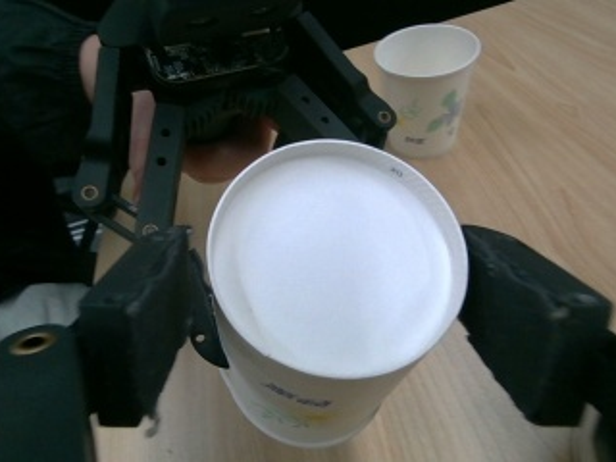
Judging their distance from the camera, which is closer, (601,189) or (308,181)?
(308,181)

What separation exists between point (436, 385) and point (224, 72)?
0.618 ft

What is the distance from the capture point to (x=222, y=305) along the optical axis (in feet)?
0.261

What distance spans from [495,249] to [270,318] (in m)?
0.048

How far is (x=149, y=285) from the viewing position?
0.232 ft

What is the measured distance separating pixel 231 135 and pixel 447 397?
17.3cm

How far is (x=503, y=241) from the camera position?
0.091 metres

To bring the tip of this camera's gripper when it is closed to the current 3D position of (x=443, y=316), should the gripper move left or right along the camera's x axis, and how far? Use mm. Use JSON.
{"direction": "right", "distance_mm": 23}

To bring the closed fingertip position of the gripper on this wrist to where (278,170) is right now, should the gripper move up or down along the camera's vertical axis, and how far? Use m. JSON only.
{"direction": "up", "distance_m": 0.022}

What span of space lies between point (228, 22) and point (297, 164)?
0.067 metres

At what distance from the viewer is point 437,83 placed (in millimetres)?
283

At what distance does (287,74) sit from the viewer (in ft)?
0.519

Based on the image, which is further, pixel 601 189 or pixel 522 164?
pixel 522 164

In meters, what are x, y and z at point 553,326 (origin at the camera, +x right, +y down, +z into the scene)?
(0.040, 0.015, 0.069)

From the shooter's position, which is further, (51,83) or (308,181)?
(51,83)

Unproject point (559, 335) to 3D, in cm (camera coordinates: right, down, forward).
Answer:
(4.0, 1.7, 6.9)

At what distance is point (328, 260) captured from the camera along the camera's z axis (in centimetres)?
8.7

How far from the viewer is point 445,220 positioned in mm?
91

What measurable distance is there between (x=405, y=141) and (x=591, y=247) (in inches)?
5.65

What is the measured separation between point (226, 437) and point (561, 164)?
0.294 metres

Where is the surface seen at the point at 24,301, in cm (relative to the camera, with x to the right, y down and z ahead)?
(-22.5, 5.6, 31.7)

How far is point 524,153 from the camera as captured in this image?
0.327 meters

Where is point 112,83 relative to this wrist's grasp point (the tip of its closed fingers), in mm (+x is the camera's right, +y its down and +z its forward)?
(-69, -58, 25)

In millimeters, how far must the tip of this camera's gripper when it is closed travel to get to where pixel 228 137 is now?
103

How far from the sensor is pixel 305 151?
0.097 m

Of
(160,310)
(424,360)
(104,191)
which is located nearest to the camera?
(160,310)

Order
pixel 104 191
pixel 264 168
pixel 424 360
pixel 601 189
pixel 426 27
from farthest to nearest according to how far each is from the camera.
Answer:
pixel 426 27 → pixel 601 189 → pixel 424 360 → pixel 104 191 → pixel 264 168
